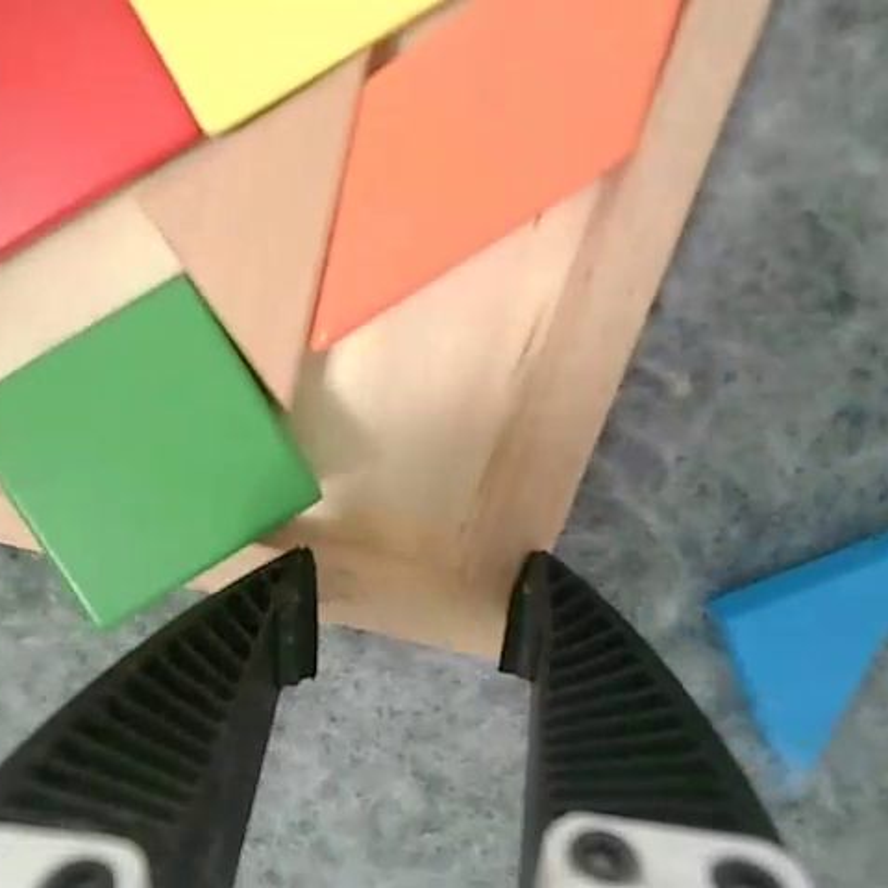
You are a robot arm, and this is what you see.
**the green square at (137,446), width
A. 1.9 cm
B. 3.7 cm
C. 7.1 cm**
B

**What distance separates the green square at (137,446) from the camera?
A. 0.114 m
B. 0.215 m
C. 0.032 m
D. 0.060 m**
A

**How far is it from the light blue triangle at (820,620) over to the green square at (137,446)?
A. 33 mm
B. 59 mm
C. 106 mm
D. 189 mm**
C

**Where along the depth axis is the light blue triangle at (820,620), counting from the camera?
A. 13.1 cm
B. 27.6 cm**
A

